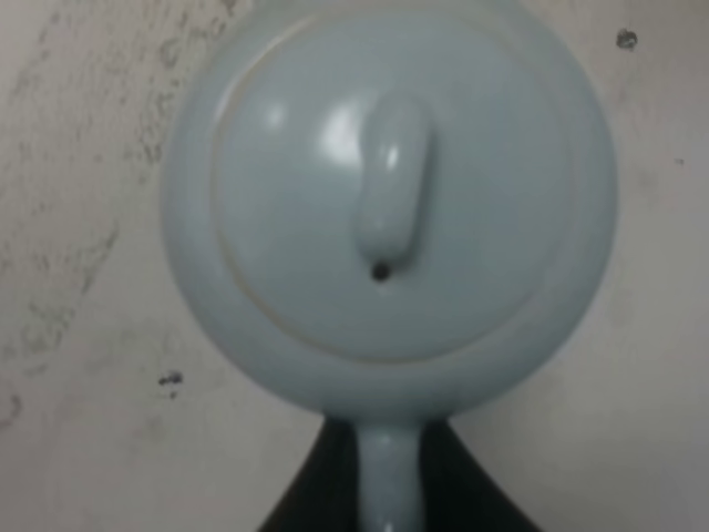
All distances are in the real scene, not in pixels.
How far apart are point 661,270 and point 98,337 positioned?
255 mm

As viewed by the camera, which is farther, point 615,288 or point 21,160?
point 615,288

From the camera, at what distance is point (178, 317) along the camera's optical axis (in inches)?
10.75

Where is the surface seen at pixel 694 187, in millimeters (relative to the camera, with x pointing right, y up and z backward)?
(162, 38, -328)

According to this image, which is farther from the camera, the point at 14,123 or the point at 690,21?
the point at 690,21

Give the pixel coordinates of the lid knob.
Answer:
(390, 194)

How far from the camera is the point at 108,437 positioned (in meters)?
0.267

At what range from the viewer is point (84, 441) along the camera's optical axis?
265 millimetres

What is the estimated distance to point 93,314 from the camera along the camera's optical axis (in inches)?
10.44

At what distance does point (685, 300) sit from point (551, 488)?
111mm

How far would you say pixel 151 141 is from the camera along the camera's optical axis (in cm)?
27.0

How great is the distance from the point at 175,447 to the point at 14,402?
0.062 metres

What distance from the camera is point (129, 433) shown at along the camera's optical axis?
269 mm

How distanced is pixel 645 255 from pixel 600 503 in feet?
0.389

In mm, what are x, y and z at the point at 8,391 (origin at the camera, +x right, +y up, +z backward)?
(-132, -47, -258)

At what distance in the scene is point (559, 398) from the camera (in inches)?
12.34

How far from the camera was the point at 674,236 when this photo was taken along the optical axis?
0.326 meters
